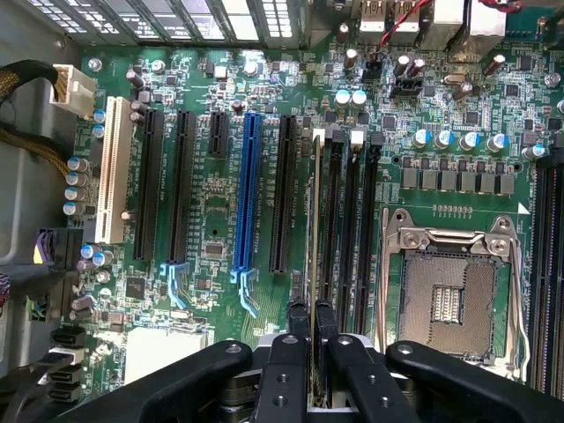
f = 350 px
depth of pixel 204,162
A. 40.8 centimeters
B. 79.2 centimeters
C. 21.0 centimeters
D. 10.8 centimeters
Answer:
C.
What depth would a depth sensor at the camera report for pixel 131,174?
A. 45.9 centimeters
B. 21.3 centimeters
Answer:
B.
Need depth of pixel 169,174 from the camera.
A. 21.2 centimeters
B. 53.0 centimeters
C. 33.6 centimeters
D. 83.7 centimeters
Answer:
A.
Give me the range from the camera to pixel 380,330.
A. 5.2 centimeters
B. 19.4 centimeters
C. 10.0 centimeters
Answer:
B.
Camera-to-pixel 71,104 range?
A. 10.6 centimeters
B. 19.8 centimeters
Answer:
B.
